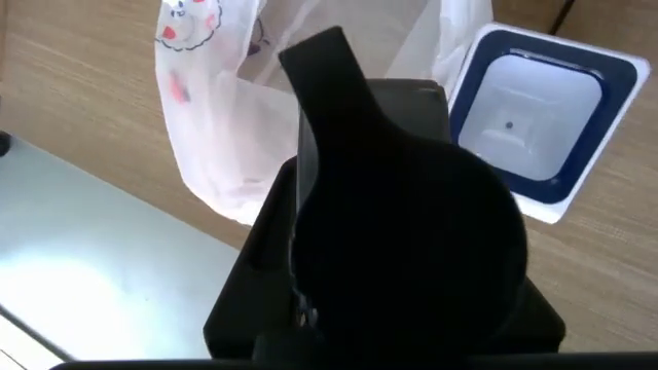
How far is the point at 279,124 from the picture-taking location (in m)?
0.300

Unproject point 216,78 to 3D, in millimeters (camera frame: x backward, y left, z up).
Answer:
(-287, 96, 90)

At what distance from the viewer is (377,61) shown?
0.285 meters

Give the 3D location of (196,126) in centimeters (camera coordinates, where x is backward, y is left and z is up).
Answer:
(-26.6, 10.4, 4.5)

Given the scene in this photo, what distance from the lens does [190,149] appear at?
0.843ft

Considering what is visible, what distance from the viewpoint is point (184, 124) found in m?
0.261

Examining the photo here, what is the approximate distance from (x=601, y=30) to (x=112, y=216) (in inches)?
66.38

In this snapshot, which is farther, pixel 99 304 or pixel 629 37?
pixel 99 304

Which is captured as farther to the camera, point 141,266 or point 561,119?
point 141,266

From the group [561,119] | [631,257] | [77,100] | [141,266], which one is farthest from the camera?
[141,266]

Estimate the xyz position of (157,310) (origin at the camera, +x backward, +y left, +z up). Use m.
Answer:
(-1.405, 0.718, -0.534)

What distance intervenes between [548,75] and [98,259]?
70.79 inches

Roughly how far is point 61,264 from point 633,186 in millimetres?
2040

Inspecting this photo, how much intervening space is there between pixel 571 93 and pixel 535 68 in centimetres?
2.5

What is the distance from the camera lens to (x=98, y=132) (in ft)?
1.322

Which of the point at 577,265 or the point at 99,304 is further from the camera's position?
the point at 99,304

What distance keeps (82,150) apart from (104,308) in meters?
1.440

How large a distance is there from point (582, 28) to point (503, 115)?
110 millimetres

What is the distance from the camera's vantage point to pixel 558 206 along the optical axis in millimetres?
205

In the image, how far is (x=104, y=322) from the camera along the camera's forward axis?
151.3 centimetres

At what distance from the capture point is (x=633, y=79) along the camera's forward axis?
18.2 cm

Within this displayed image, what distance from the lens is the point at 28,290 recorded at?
1659mm

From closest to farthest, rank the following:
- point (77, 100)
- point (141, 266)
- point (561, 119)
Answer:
point (561, 119), point (77, 100), point (141, 266)
